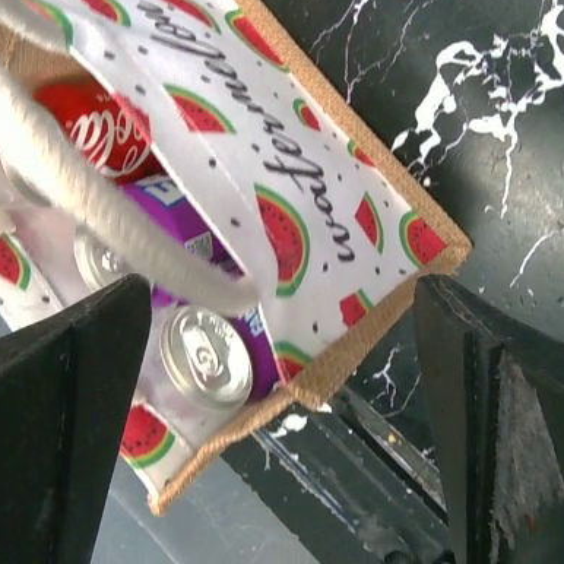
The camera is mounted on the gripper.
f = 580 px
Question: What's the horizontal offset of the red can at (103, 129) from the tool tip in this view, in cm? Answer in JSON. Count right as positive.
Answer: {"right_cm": -9.3}

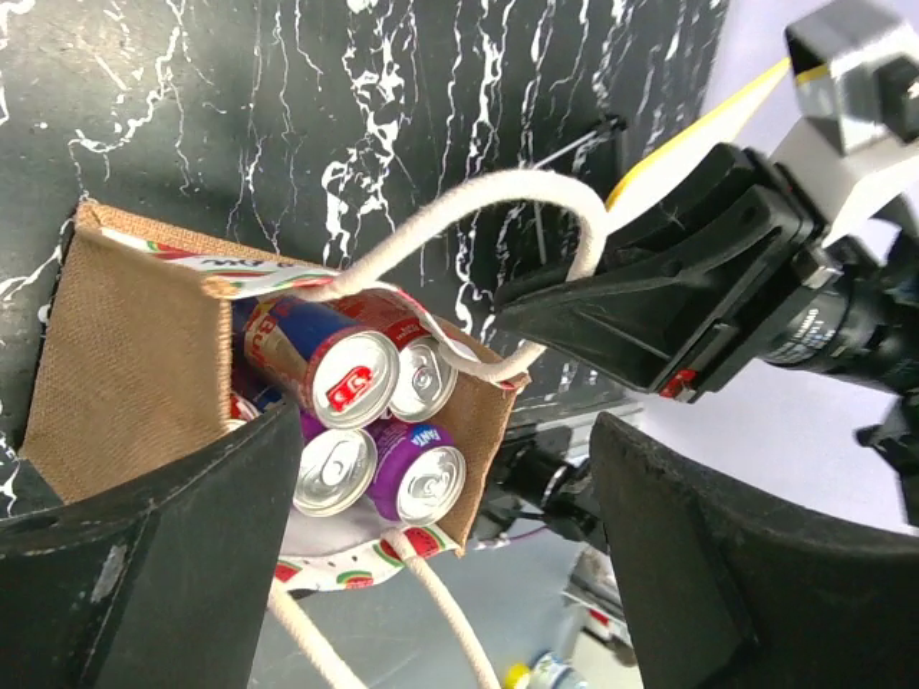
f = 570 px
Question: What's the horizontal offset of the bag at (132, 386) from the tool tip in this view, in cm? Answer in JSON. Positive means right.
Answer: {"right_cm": -13.2}

